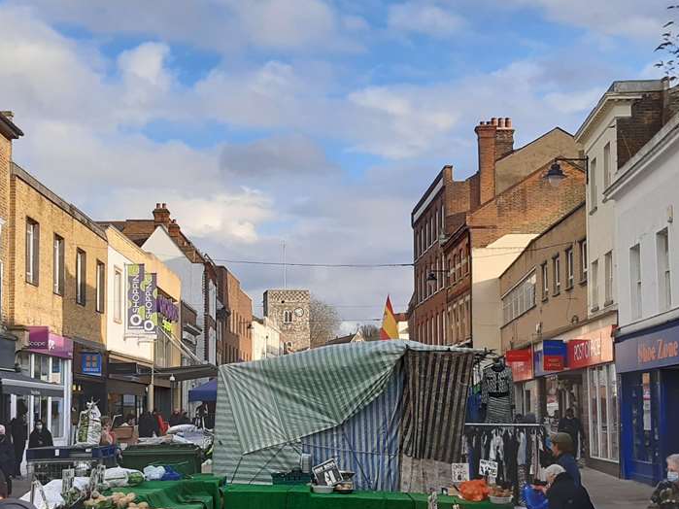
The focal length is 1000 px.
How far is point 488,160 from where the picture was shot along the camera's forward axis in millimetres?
51374

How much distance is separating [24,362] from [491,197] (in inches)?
1155

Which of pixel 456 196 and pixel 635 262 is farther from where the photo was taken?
pixel 456 196

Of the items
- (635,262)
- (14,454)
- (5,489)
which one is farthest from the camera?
(635,262)

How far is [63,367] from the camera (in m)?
30.4

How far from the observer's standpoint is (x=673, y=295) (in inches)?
913

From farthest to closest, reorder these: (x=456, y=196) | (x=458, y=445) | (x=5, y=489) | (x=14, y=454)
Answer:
(x=456, y=196) → (x=14, y=454) → (x=458, y=445) → (x=5, y=489)

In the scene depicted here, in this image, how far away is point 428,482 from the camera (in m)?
16.1

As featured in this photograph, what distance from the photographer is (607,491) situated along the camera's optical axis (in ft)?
79.0

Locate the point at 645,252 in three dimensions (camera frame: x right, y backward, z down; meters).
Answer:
(7.28, -25.11, 0.00)

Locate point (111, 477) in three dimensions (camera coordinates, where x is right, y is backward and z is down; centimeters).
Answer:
(-313, -1338, 306)

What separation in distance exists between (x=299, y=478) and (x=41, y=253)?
15.3 metres

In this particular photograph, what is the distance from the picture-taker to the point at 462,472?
1479cm

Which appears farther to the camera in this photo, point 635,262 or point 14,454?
point 635,262

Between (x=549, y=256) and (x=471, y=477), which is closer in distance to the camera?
(x=471, y=477)

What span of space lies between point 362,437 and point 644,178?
40.2 ft

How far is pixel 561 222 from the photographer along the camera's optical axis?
111 ft

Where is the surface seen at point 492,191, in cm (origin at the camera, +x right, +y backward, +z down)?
(738, -5086, -298)

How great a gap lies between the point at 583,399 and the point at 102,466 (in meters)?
21.2

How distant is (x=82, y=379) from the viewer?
1303 inches

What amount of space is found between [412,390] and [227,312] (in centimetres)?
6016

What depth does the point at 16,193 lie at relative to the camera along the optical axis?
2655cm

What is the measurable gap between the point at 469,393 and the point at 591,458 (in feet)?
54.4
